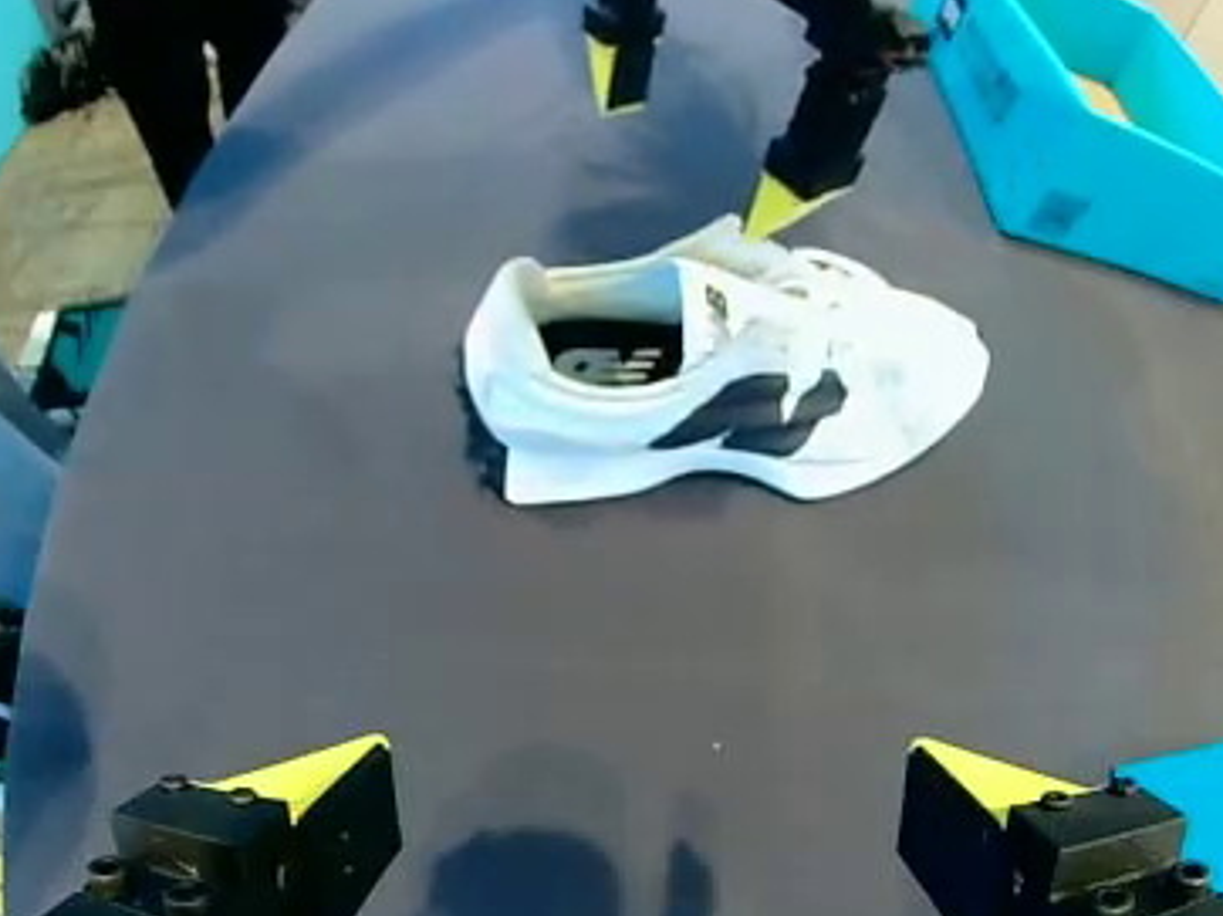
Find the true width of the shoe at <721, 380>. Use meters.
Close to 0.129 m.
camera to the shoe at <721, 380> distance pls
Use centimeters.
30.0 cm or so.
